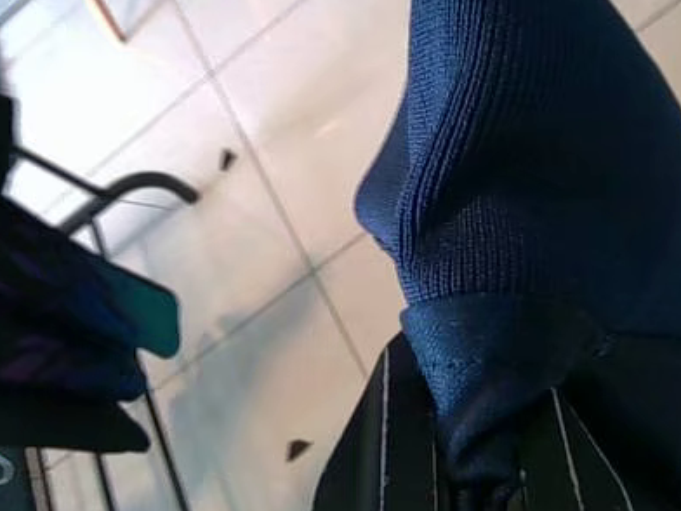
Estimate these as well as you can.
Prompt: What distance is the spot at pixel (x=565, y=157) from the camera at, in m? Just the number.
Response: 0.086

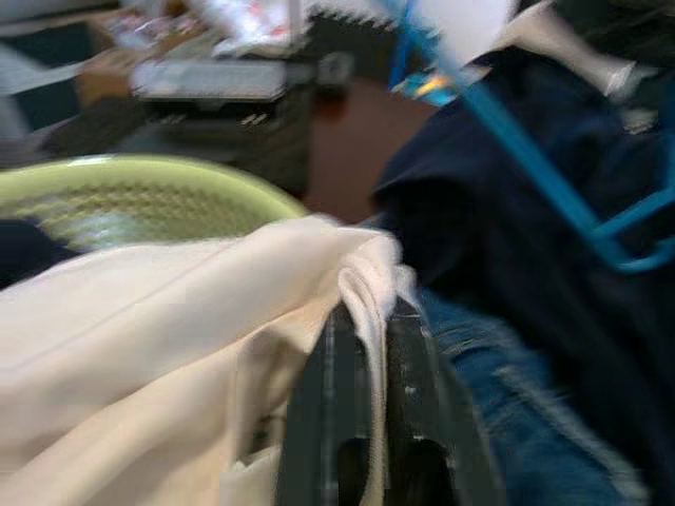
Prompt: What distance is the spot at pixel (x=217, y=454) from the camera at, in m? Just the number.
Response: 0.105

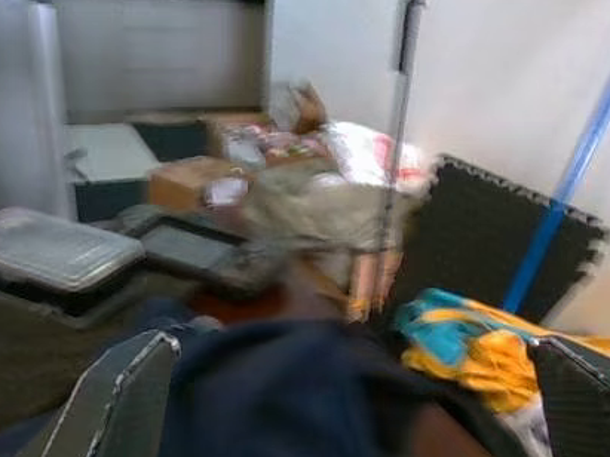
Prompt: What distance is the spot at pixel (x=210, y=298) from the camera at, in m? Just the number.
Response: 0.551

